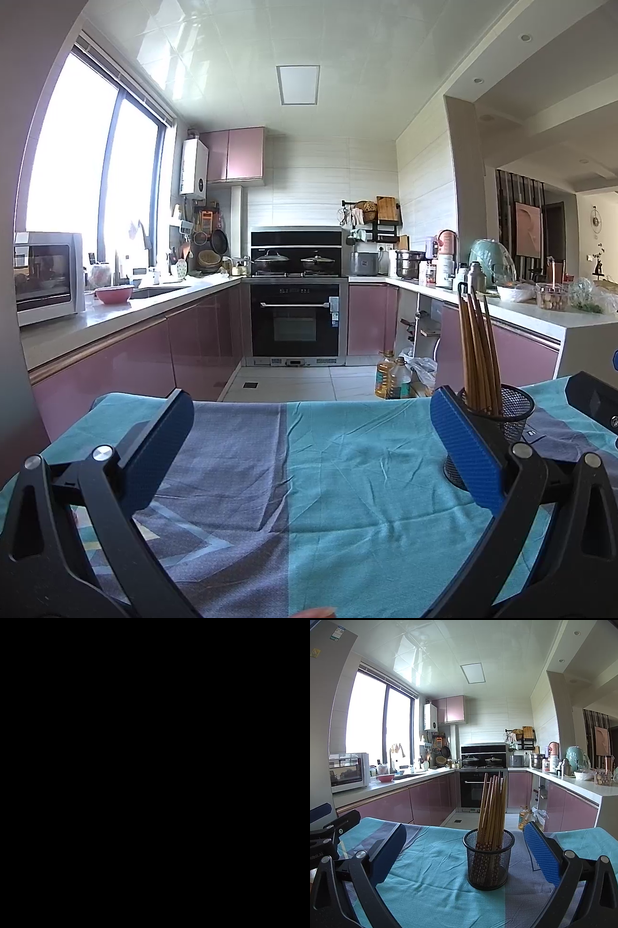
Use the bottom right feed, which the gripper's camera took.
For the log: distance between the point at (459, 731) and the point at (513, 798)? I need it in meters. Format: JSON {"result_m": 1.74}
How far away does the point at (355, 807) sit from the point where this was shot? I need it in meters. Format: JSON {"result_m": 0.63}
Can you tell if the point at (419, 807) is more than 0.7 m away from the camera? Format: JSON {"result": true}
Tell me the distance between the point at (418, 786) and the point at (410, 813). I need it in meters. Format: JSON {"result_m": 0.29}
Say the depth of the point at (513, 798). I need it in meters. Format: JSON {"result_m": 2.36}
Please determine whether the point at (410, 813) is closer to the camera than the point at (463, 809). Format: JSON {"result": true}
